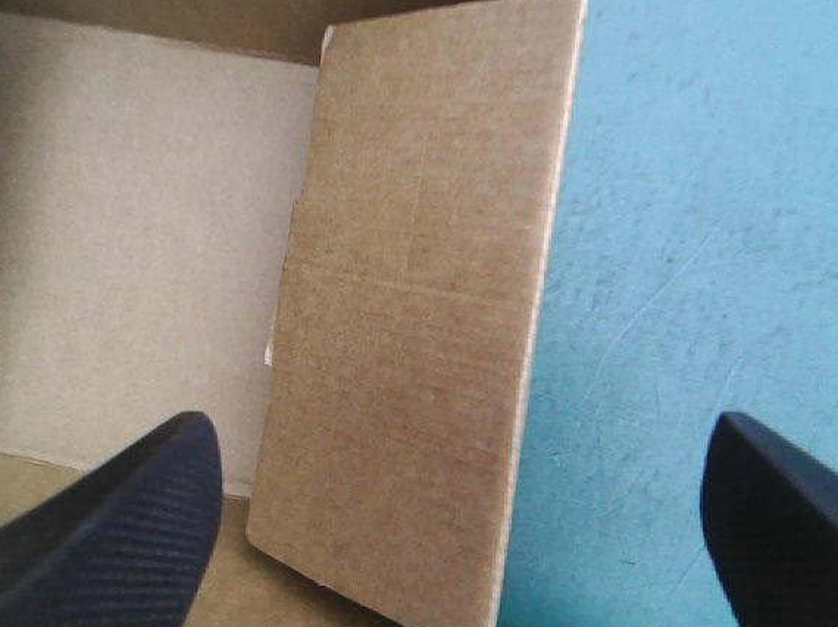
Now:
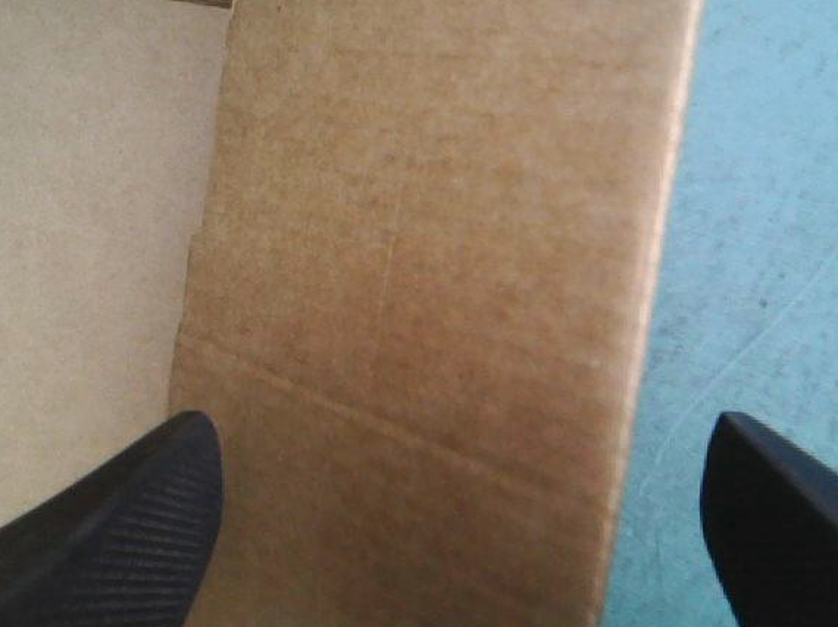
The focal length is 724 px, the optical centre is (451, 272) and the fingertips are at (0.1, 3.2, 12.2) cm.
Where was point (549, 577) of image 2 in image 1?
[503, 339]
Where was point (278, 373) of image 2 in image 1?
[350, 272]
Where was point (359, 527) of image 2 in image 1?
[400, 348]
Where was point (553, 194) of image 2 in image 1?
[507, 142]
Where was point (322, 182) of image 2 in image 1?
[378, 155]
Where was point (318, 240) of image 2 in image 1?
[375, 189]
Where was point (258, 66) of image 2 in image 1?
[338, 92]
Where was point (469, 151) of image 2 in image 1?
[462, 126]
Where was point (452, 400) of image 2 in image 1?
[453, 264]
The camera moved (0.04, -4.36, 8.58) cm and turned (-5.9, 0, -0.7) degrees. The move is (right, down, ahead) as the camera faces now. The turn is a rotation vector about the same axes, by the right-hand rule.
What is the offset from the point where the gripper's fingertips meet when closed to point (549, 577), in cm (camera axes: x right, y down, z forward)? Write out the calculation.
Same point in image 1: (503, 339)
Lens distortion: small
Corrected for the turn = (503, 339) rotated by (5.9, 0, 0.7) degrees = (502, 265)
Shift in y = 265 - 577 = -312 px
Pixels from centre = 265 - 272 = -7 px
Depth = (focal length * move down - pixels from centre * move ahead) / shift = (724 * (-4.36) - (-7) * 8.58) / (-312) = (-3156.64 - (-60.06)) / (-312) = -3096.58 / (-312) = 9.9 cm
Right of the camera = (x - centre x) * depth / focal length = (549 - 451) * 9.9 / 724 = 1.3 cm
Down from the camera = (y - centre y) * depth / focal length = (577 - 272) * 9.9 / 724 = 4.2 cm
Offset = (right, down, depth) - fingertips = (1.3, 4.2, 9.9) - (0.1, 3.2, 12.2) = (1.2, 1.0, -2.3) cm
Between the fingers? yes
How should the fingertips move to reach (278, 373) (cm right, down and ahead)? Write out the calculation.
Same point in image 1: (350, 272)
Lens distortion: small
Corrected for the turn = (350, 272) rotated by (5.9, 0, 0.7) degrees = (350, 196)
Shift in y = 196 - 373 = -177 px
Pixels from centre = 196 - 272 = -76 px
Depth = (focal length * move down - pixels from centre * move ahead) / shift = (724 * (-4.36) - (-76) * 8.58) / (-177) = (-3156.64 - (-652.08)) / (-177) = -2504.56 / (-177) = 14.2 cm
Right of the camera = (x - centre x) * depth / focal length = (278 - 451) * 14.2 / 724 = -3.4 cm
Down from the camera = (y - centre y) * depth / focal length = (373 - 272) * 14.2 / 724 = 2.0 cm
Offset = (right, down, depth) - fingertips = (-3.4, 2.0, 14.2) - (0.1, 3.2, 12.2) = (-3.5, -1.2, 2.0) cm
Between the fingers? no
